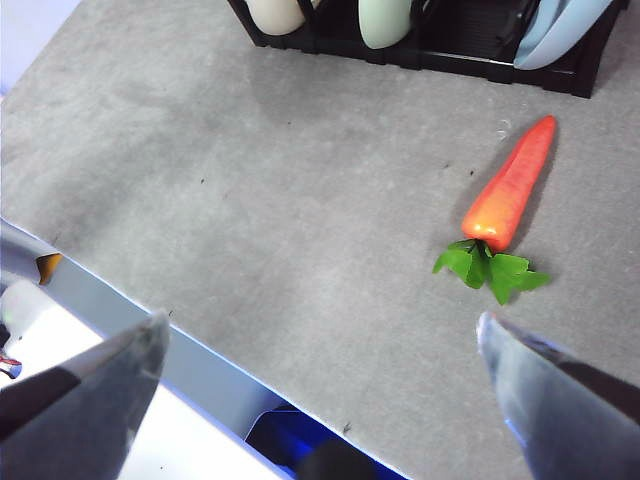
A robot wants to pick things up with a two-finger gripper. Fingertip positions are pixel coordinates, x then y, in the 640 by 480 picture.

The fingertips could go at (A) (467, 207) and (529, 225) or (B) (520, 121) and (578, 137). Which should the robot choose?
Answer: A

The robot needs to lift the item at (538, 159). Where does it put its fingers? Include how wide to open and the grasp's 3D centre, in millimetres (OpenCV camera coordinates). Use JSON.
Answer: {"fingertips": [[477, 188], [541, 215]], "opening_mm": 57, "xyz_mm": [152, -31, 382]}

